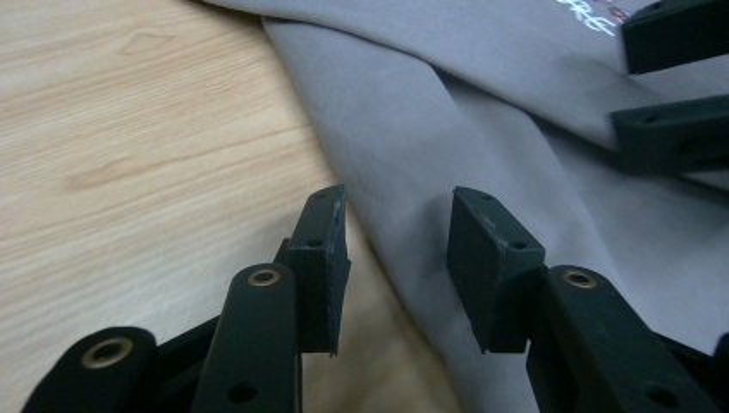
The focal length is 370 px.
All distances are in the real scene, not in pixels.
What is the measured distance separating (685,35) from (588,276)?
11.2cm

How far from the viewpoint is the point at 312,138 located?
0.135 metres

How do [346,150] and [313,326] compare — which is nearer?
[313,326]

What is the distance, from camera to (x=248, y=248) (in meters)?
0.116

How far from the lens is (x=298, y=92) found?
142 mm

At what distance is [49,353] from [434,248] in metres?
0.105

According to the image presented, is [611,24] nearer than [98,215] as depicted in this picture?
No

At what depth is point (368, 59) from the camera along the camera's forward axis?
0.142m

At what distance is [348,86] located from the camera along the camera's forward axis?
132 mm

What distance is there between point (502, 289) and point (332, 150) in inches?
2.67

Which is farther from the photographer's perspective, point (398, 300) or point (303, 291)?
point (398, 300)

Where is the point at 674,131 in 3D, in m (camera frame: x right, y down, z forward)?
(0.085, -0.021, 0.102)

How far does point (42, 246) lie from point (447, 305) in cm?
11.9

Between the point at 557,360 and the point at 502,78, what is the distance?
0.115 meters

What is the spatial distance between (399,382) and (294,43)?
12.4 centimetres

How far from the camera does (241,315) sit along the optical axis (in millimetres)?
62

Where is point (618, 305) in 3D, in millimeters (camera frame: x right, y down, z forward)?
(43, 17, 62)

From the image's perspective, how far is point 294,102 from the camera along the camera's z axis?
5.70 inches

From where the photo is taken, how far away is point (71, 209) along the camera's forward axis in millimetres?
117

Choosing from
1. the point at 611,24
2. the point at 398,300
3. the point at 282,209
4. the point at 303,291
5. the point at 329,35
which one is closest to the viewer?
the point at 303,291

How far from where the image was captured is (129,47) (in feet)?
0.499

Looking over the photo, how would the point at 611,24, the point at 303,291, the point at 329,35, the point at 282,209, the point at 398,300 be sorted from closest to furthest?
the point at 303,291 → the point at 398,300 → the point at 282,209 → the point at 329,35 → the point at 611,24

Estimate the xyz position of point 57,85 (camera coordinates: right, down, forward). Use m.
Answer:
(-0.116, -0.046, 0.139)
